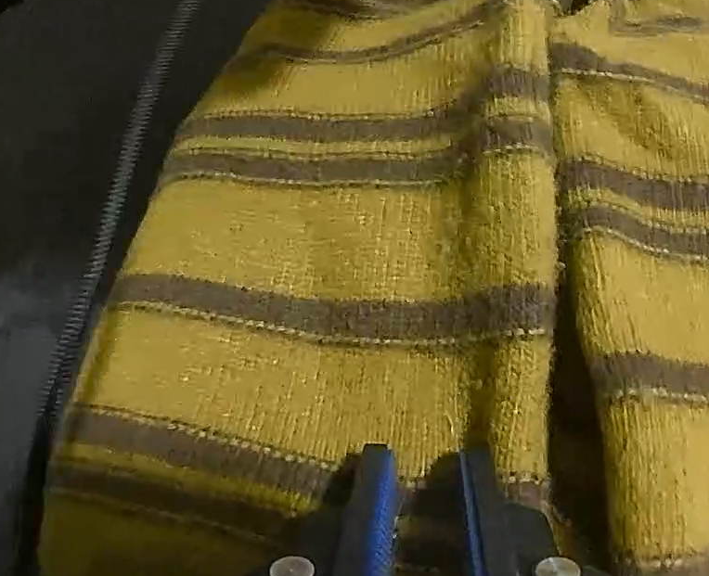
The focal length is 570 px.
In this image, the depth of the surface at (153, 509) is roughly 5 in.
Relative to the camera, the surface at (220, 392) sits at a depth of 5 in.
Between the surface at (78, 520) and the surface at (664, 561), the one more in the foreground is the surface at (664, 561).
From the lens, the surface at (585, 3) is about 7 in away.
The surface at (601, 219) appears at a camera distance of 5 in.
